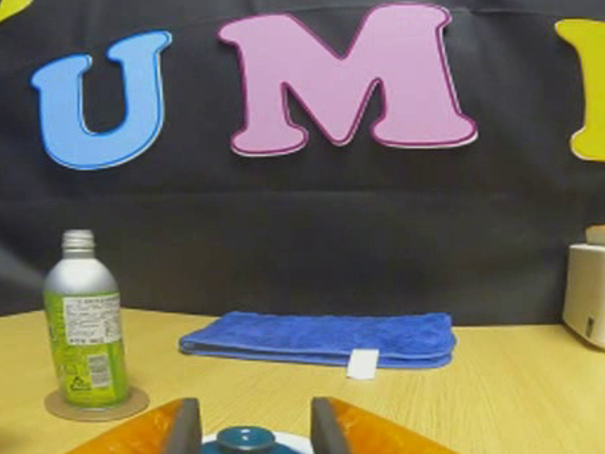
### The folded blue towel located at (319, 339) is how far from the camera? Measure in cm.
Close to 46.0 cm.

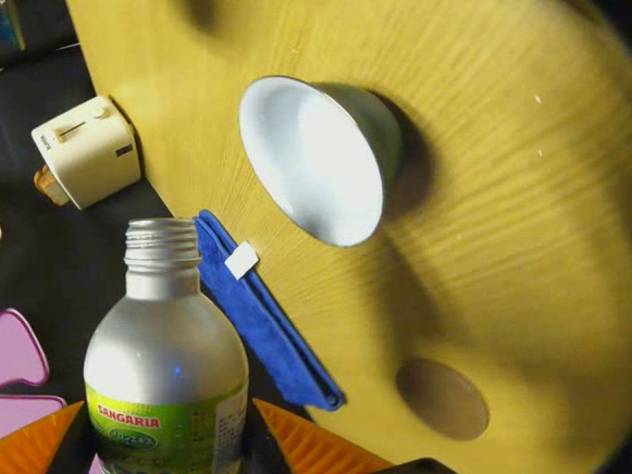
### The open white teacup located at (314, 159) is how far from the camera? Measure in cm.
Close to 12.7 cm.

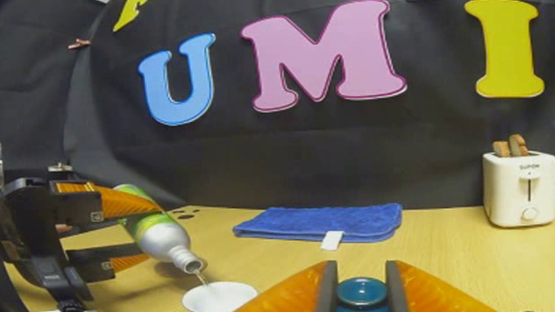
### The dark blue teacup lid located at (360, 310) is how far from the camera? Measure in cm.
Close to 9.6 cm.

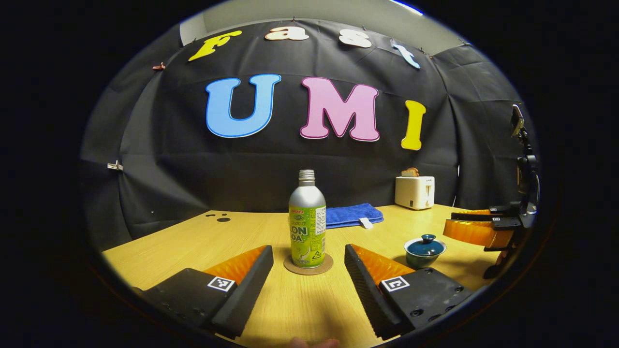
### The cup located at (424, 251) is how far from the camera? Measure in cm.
Close to 16.3 cm.

